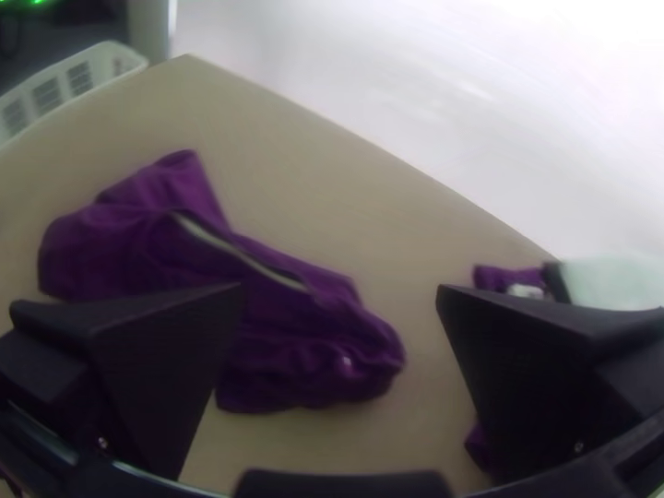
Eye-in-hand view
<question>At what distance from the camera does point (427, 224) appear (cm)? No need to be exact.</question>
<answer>44</answer>
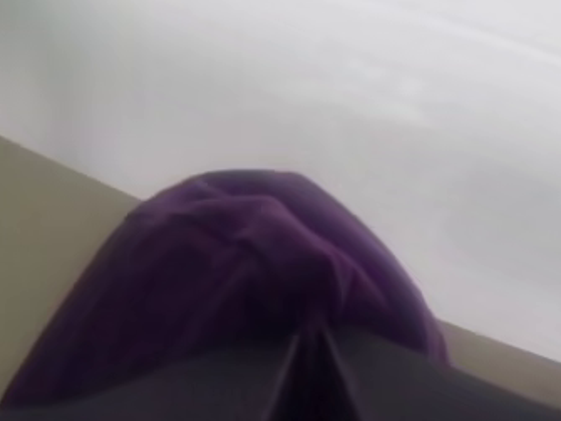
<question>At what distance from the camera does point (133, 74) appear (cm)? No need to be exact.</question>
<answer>69</answer>
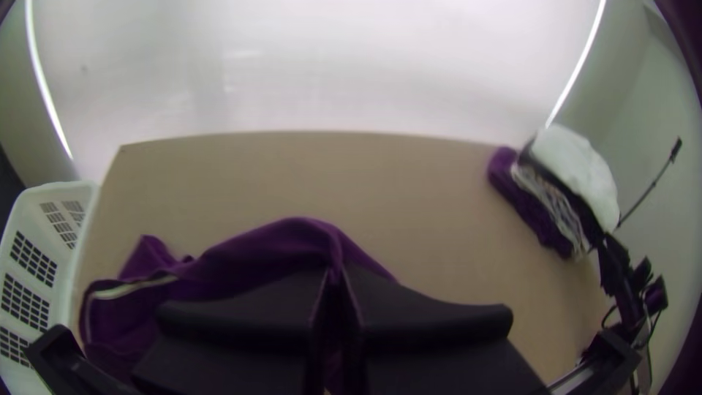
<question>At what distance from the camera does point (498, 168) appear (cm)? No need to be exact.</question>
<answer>52</answer>
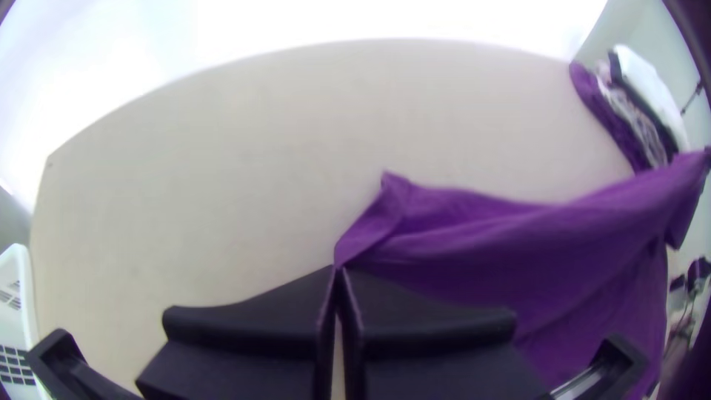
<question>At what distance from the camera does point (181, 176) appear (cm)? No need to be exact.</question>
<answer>16</answer>
